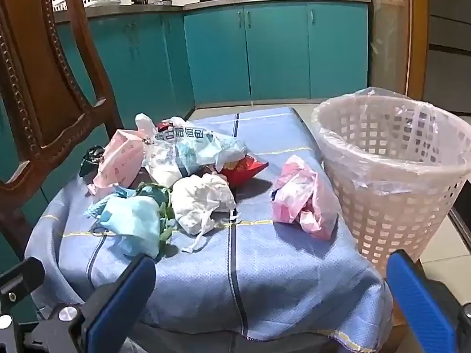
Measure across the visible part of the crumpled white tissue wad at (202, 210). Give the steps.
Physical size ≈ 6.9 cm
Opposite edges: (175, 217), (235, 203)
Size in the image = √((235 − 175)² + (217 − 203)²) = 62 px
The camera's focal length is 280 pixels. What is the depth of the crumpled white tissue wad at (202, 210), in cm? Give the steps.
Depth = focal length × physical size / size in the image = 280 × 6.9 / 62 = 31.2 cm
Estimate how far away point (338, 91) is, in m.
1.891
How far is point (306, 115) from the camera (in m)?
1.751
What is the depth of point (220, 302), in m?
0.239
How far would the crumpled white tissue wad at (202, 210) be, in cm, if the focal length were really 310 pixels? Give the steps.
Depth = focal length × physical size / size in the image = 310 × 6.9 / 62 = 34.5 cm
